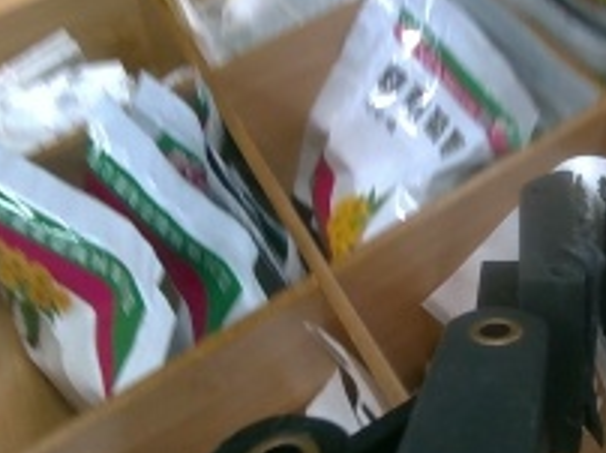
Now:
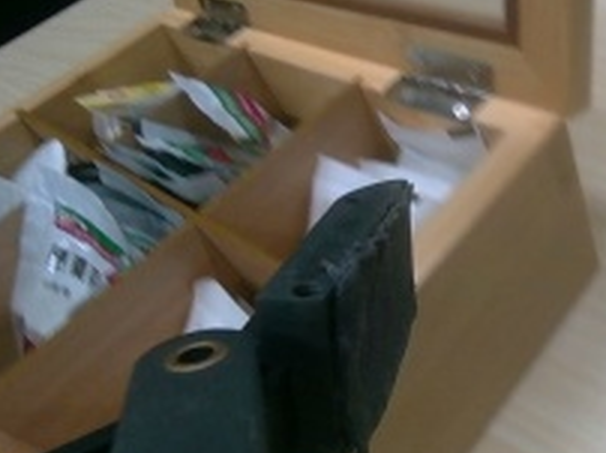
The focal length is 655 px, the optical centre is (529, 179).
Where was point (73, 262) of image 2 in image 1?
[410, 92]
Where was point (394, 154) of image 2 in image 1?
out of view
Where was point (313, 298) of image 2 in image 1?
on the gripper
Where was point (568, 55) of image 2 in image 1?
out of view
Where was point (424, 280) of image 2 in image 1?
out of view
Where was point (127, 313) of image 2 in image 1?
[503, 199]
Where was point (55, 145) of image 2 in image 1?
out of view
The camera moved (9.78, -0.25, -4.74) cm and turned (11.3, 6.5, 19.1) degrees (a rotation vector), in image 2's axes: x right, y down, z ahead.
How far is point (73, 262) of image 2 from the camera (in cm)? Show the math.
Match in image 1: (410, 92)
Lens distortion: small
Without the rotation = (410, 92) rotated by (-11.3, -6.5, -19.1) degrees = (331, 276)
Shift in x = 331 - 73 = 258 px
Pixels from centre = 331 - 529 = -198 px
Depth = (focal length · move right - pixels from centre · move ahead) / shift = (655 · 9.78 - (-198) · (-4.74)) / 258 = (6405.9 - 938.52) / 258 = 5467.38 / 258 = 21.2 cm
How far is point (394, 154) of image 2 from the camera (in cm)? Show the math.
Match in image 1: out of view, so can't triangulate
Depth ≈ 23.6 cm
